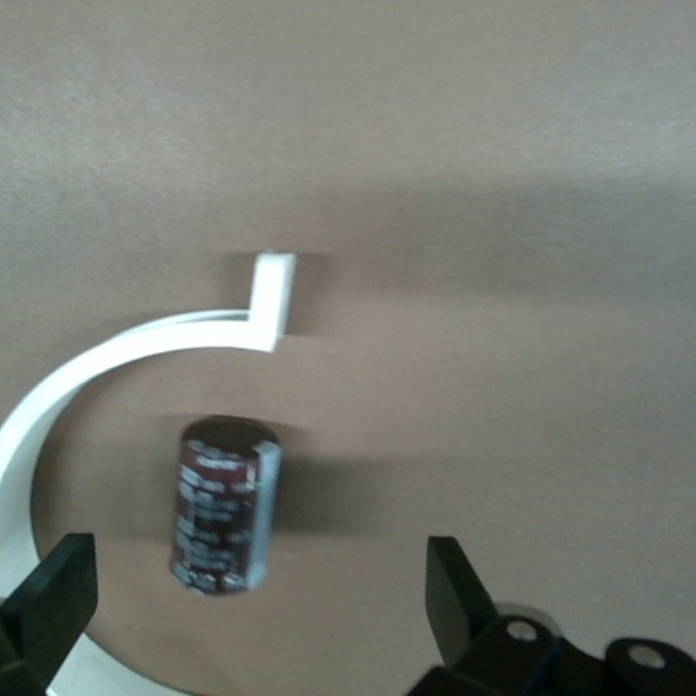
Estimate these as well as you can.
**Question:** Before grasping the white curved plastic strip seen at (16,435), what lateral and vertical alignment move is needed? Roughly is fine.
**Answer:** 3 inches to the left and 2 inches up

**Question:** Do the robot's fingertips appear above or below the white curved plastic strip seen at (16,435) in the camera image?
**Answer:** below

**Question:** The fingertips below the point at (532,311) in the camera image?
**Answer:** yes

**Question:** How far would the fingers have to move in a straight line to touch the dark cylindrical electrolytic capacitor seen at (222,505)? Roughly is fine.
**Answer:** roughly 1 inch

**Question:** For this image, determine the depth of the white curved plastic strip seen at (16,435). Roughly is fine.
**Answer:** roughly 6 inches

